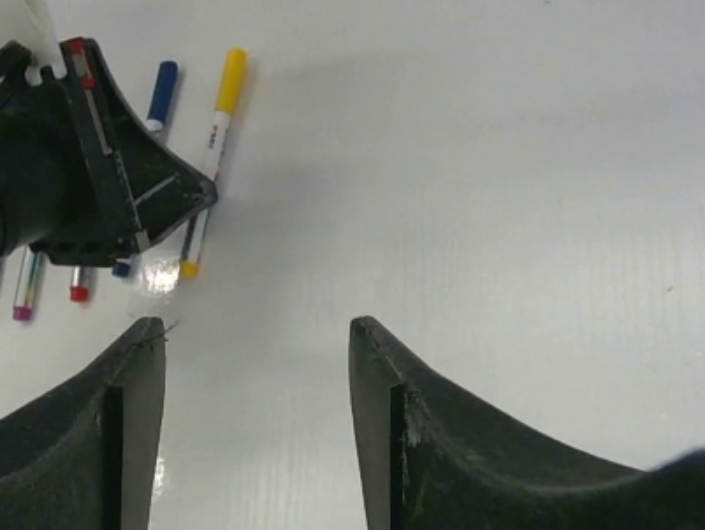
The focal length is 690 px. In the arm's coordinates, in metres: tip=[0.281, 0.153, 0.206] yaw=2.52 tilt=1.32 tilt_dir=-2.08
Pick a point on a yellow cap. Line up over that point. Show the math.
Yellow cap: pixel (236, 60)
Going straight down, the gripper lands at: (426, 448)
Offset right in the image ~ -0.088 m
Offset up in the image ~ 0.230 m
Image right, in the arm's axes = (cos(yaw), sin(yaw)) = (cos(2.52), sin(2.52)) = (-0.813, 0.582)
Image up, in the arm's axes = (-sin(yaw), cos(yaw)) = (-0.582, -0.813)
Move = offset right * image right + offset up * image up = -0.088 * (-0.813, 0.582) + 0.230 * (-0.582, -0.813) = (-0.062, -0.238) m
Goal = tip + move = (0.281, 0.153) + (-0.062, -0.238) = (0.219, -0.085) m
Distance to move = sqrt((-0.062)**2 + (-0.238)**2) = 0.246 m
Lined up to begin with (within 0.02 m)? 0.246 >= 0.02, so no
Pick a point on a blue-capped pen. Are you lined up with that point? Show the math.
Blue-capped pen: pixel (169, 73)
Going straight down, the gripper lands at: (426, 448)
Offset right in the image ~ -0.135 m
Offset up in the image ~ 0.234 m
Image right, in the arm's axes = (cos(yaw), sin(yaw)) = (cos(2.52), sin(2.52)) = (-0.813, 0.582)
Image up, in the arm's axes = (-sin(yaw), cos(yaw)) = (-0.582, -0.813)
Move = offset right * image right + offset up * image up = -0.135 * (-0.813, 0.582) + 0.234 * (-0.582, -0.813) = (-0.026, -0.269) m
Goal = tip + move = (0.281, 0.153) + (-0.026, -0.269) = (0.255, -0.116) m
Distance to move = sqrt((-0.026)**2 + (-0.269)**2) = 0.270 m
Lined up (within 0.02 m)? 0.270 >= 0.02, so no
